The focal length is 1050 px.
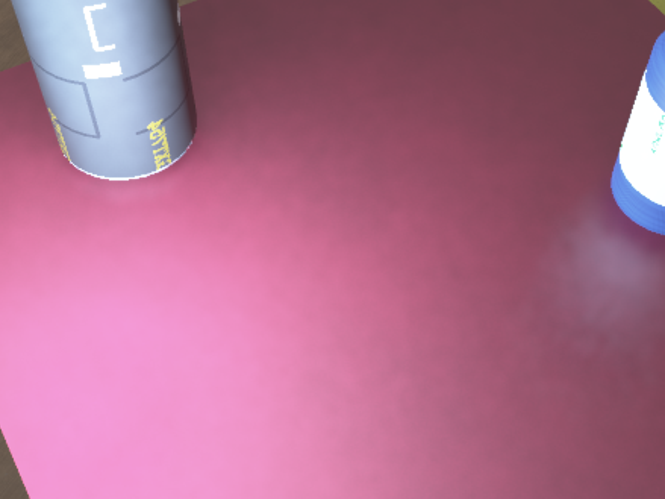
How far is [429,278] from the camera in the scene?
0.37m

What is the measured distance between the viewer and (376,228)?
14.95 inches

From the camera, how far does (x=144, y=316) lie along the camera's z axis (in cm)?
35.8

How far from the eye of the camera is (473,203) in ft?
1.27

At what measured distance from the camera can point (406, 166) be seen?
15.63 inches

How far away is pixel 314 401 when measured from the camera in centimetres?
33.8

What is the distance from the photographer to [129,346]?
35.1cm

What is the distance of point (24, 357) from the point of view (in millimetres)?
349
